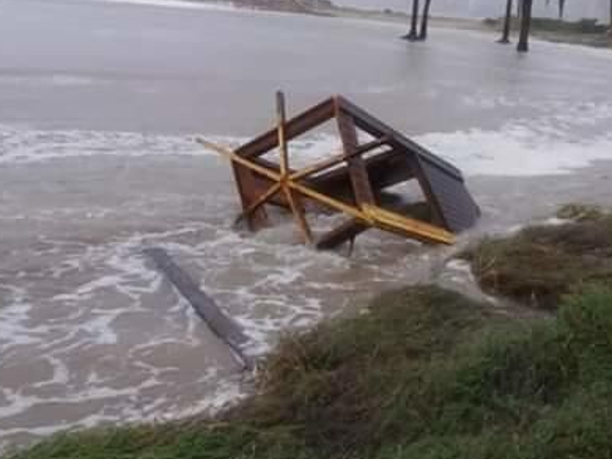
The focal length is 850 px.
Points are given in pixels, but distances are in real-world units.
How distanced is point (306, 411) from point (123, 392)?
1582 millimetres

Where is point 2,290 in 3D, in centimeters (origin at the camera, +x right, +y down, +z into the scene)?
(-267, 53, 778)

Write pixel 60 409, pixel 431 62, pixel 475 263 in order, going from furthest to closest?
1. pixel 431 62
2. pixel 475 263
3. pixel 60 409

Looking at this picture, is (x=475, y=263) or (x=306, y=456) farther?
(x=475, y=263)

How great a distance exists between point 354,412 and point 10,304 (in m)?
3.85

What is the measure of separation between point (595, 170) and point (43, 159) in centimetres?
933

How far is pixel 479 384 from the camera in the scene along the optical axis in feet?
16.0

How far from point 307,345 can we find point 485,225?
215 inches

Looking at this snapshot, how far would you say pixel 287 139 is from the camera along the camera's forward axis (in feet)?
33.2

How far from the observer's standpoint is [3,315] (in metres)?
7.23

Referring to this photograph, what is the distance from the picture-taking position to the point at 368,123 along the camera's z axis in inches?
389

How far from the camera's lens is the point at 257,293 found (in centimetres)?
800

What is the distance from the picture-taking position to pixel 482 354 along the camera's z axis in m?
5.10

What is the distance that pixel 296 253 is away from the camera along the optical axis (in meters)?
9.22

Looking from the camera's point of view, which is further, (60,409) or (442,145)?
(442,145)

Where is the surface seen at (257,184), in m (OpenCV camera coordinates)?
(-0.60, -0.56, 10.60)

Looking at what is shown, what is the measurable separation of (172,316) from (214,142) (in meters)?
8.86

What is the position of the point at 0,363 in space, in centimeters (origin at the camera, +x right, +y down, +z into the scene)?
(-217, 95, 630)

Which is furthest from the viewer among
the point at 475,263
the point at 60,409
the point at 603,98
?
the point at 603,98

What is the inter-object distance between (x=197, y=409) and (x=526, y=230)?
5252 millimetres

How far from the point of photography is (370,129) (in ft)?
32.5

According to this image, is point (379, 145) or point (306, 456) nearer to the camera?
point (306, 456)

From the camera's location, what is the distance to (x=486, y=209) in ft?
38.0
